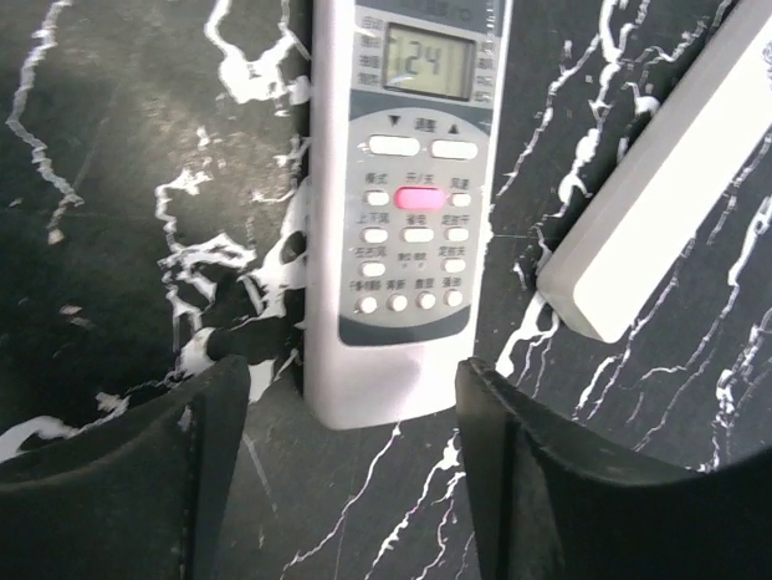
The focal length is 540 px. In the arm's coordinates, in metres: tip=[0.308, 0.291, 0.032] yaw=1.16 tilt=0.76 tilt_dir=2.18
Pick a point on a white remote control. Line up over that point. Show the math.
White remote control: at (408, 65)
Spot straight below the gripper: (346, 366)
Gap right in the image ≈ 0.017 m
Gap up in the image ≈ 0.079 m
Image right, in the arm's axes = (cos(yaw), sin(yaw)) = (cos(1.16), sin(1.16)) = (0.399, 0.917)
Image up, in the arm's axes = (-sin(yaw), cos(yaw)) = (-0.917, 0.399)
Move = gap right · image right + gap up · image up = 0.017 · (0.399, 0.917) + 0.079 · (-0.917, 0.399) = (-0.066, 0.047) m
Goal = tip + move = (0.308, 0.291) + (-0.066, 0.047) = (0.242, 0.338) m
Distance to move = √((-0.066)² + 0.047²) = 0.081 m
Lined up before the move (within 0.02 m)? 0.081 ≥ 0.02, so no
